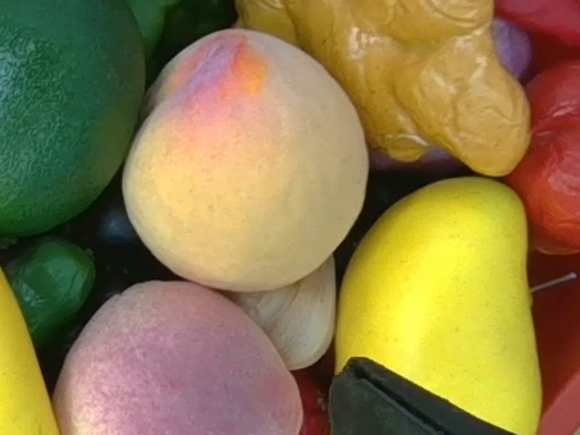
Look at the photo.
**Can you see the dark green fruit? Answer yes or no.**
yes

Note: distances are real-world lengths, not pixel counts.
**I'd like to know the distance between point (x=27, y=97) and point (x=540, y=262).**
20.5 centimeters

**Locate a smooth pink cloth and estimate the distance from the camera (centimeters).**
not in view

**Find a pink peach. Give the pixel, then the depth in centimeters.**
(x=173, y=393), 23.4 centimeters

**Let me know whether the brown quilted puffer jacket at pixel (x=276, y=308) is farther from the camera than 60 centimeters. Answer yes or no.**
not in view

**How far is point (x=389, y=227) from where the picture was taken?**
28.8 centimeters

